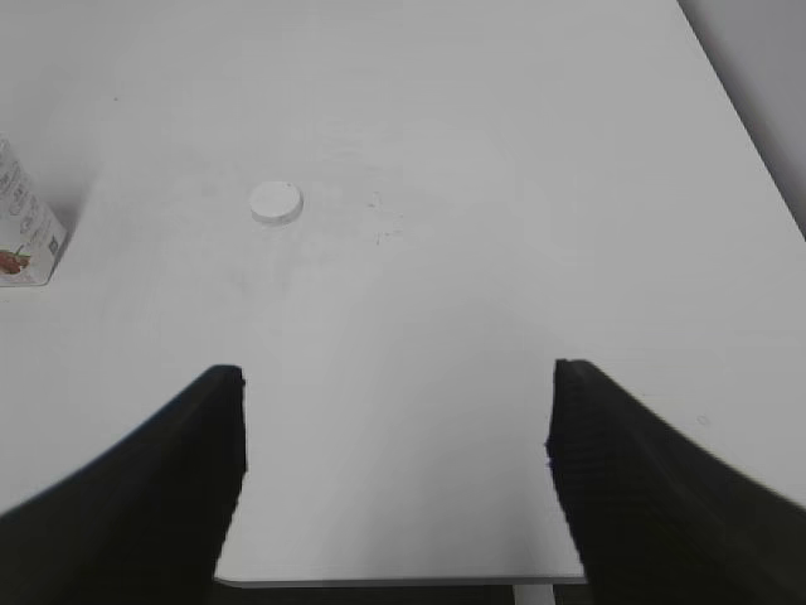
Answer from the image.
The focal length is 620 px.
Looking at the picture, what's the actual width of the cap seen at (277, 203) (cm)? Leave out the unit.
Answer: 4.1
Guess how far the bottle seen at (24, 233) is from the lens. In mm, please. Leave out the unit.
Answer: 409
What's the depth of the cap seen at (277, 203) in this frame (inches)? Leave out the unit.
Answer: 18.7
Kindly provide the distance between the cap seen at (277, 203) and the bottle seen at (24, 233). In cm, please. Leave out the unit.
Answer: 16.8
